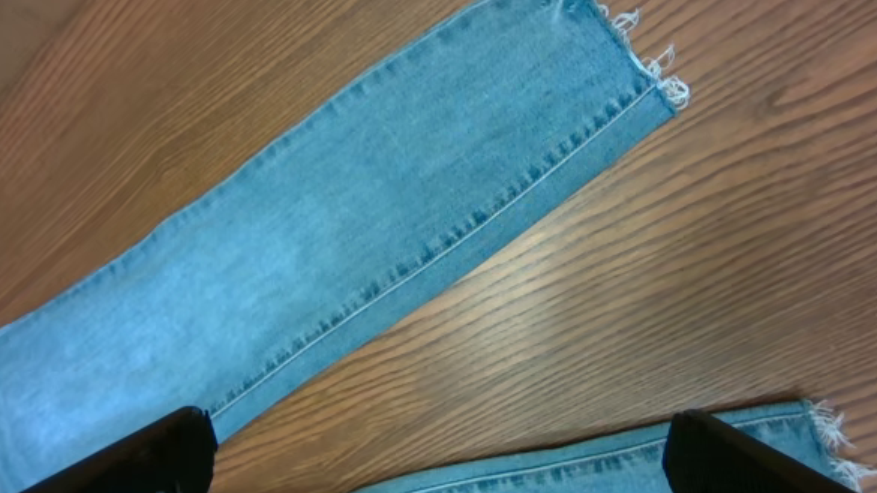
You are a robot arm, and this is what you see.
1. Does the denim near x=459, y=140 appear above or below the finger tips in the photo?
In the photo, the denim near x=459, y=140 is above the finger tips.
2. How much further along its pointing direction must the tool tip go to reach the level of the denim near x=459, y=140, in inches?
About 10.3 inches along the axis.
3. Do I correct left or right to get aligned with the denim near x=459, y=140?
Easy: right.
